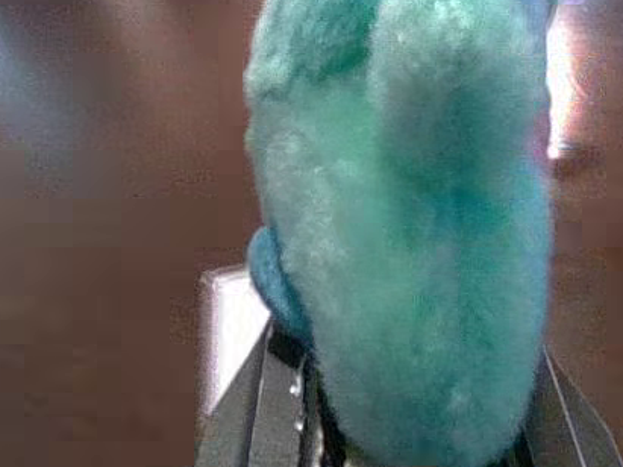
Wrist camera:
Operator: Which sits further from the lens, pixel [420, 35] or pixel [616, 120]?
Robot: Pixel [616, 120]
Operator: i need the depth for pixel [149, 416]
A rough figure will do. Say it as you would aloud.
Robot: Twenty-six centimetres
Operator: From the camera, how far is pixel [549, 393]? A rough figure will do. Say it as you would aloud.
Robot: Eight centimetres
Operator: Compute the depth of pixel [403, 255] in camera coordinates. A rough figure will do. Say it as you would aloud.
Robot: Six centimetres
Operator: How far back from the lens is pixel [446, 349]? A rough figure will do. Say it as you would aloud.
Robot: Six centimetres
